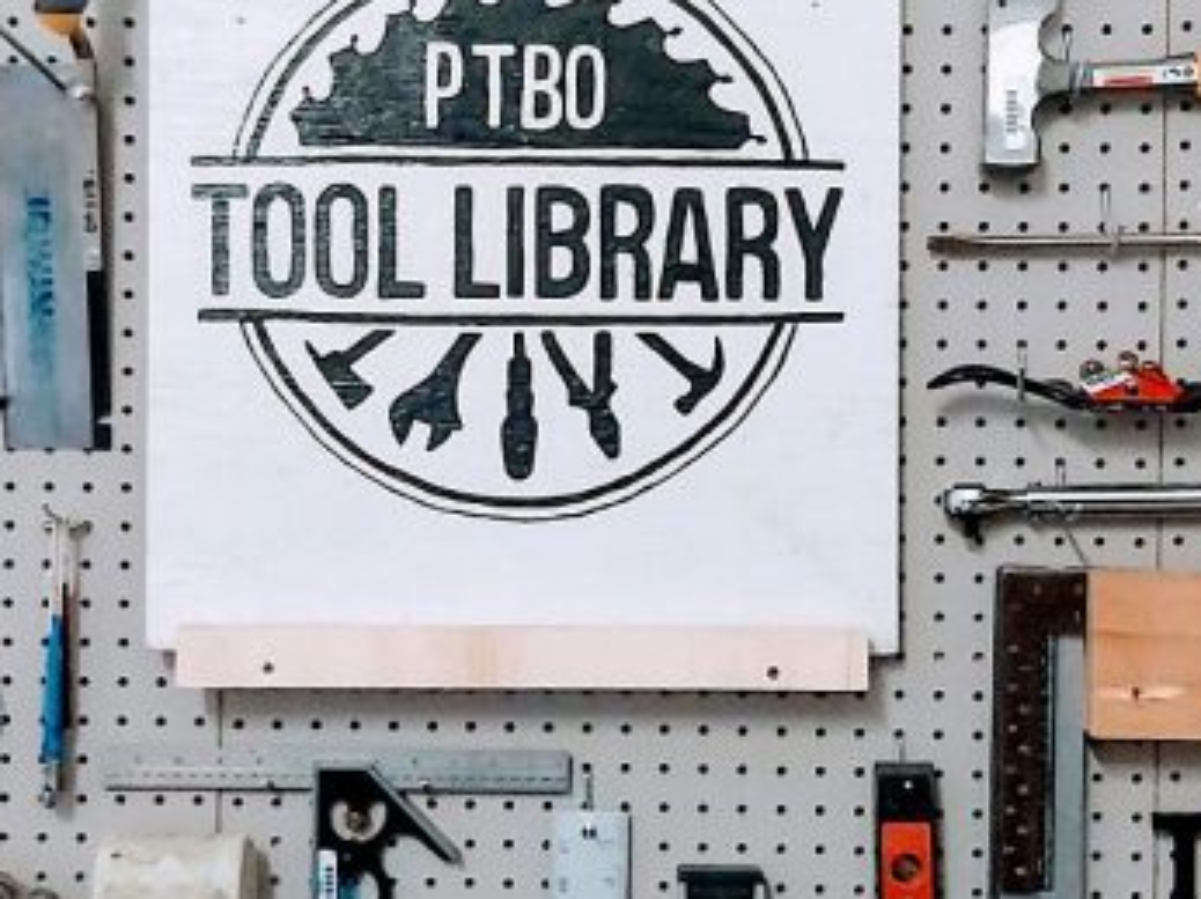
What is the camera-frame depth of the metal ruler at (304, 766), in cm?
135.4
